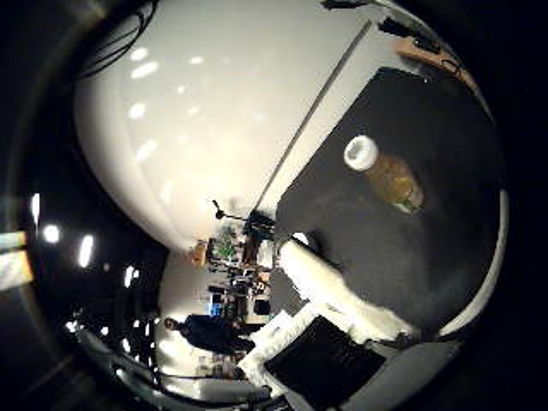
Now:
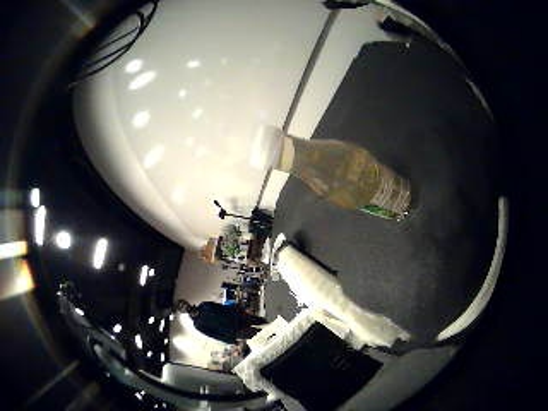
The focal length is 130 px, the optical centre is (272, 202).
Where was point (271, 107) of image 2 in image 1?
[288, 112]
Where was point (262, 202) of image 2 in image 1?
[262, 204]
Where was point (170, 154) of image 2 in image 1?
[171, 149]
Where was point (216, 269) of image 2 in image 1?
[204, 272]
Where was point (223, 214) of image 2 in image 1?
[220, 215]
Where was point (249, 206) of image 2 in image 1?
[247, 207]
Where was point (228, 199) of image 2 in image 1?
[226, 200]
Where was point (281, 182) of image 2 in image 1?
[285, 184]
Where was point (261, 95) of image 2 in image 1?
[281, 99]
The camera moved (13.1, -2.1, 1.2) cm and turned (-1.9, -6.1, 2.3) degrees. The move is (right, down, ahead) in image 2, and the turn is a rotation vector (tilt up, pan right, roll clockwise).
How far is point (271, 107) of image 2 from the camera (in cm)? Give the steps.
Match in image 1: (288, 112)
Lens distortion: too large to triangulate
Depth ~ 55.1 cm
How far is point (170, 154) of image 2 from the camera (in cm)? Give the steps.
Match in image 1: (171, 149)
Lens distortion: too large to triangulate
Depth ~ 89.1 cm
